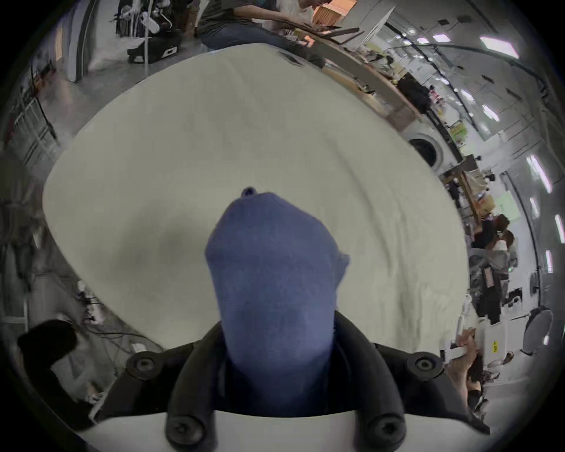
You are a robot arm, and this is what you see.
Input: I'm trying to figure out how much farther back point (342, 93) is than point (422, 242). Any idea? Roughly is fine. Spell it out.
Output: fourteen centimetres
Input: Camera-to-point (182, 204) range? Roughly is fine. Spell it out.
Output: nineteen centimetres
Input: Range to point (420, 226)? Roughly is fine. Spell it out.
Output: forty-three centimetres
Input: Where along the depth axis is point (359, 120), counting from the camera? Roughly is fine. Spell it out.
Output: forty-nine centimetres
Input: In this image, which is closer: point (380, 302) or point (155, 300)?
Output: point (155, 300)
